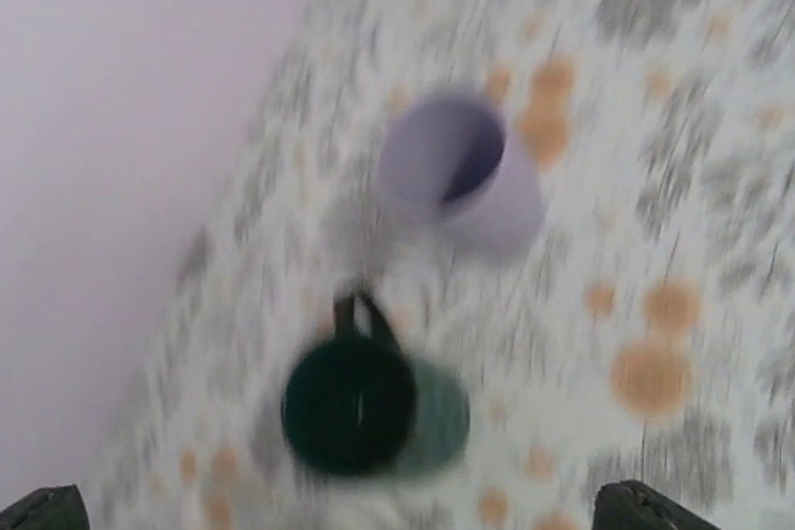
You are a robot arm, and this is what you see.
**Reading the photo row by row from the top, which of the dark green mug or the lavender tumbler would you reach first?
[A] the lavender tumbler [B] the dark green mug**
[A]

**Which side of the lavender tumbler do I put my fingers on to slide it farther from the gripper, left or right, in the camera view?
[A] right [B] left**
[B]

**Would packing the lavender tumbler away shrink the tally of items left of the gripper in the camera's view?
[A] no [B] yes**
[A]

